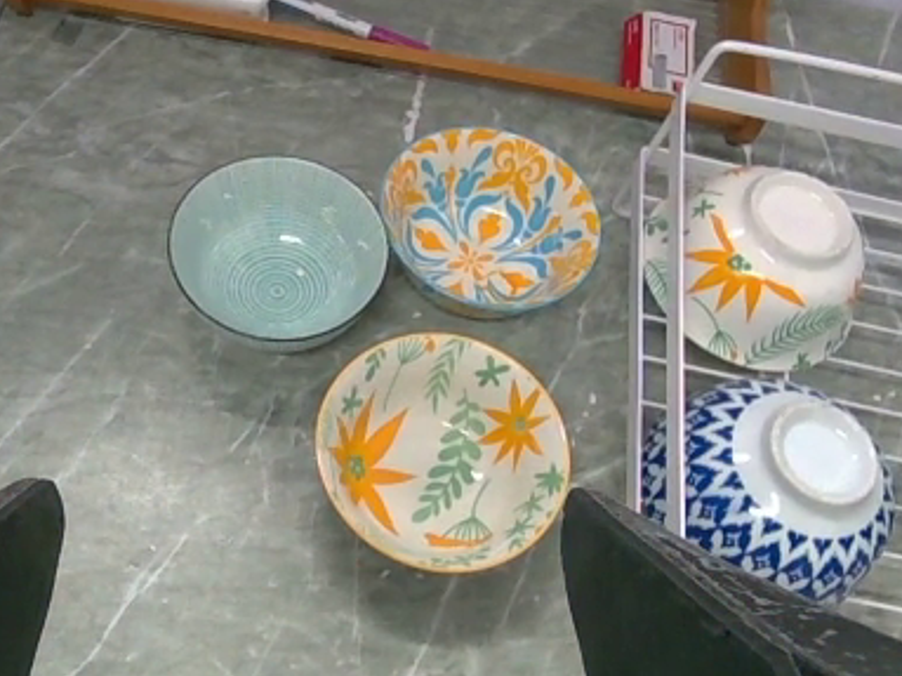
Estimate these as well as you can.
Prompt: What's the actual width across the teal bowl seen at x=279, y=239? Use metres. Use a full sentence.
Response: A gripper closing on the teal bowl seen at x=279, y=239 needs an opening of about 0.109 m.

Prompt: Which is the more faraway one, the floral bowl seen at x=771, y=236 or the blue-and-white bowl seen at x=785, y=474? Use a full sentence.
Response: Of the floral bowl seen at x=771, y=236 and the blue-and-white bowl seen at x=785, y=474, the more remote from the camera is the floral bowl.

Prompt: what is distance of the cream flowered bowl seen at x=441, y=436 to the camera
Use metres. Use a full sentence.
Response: The z-distance from the camera to the cream flowered bowl seen at x=441, y=436 is 0.480 m.

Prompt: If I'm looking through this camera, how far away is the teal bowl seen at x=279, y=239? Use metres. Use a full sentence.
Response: From the lens, the teal bowl seen at x=279, y=239 is about 0.499 m away.

